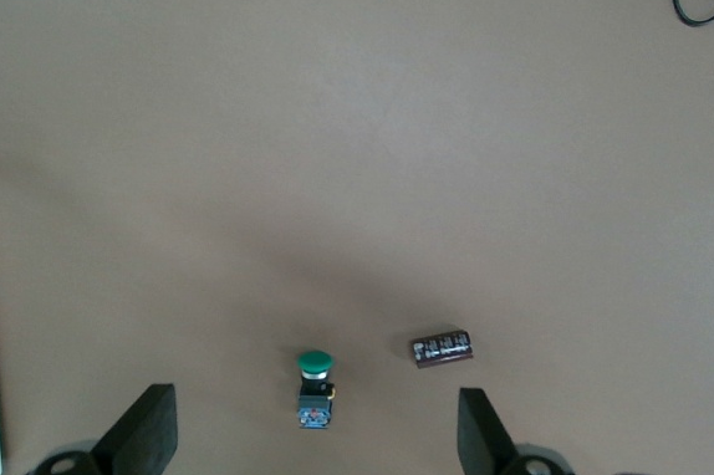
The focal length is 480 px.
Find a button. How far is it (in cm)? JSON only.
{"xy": [315, 391], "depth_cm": 52.6}
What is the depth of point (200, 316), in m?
0.546
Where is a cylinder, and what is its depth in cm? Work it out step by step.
Pixel: (440, 348)
Edge pixels: (413, 354), (470, 342)
Size in the image = √((470 − 413)² + (354 − 342)²) = 58 px
Actual size ≈ 6.3 cm
Distance from the camera = focal length × actual size / size in the image = 480 × 6.3 / 58 = 52.1 cm
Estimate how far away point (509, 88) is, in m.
0.503
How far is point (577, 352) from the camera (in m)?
0.534
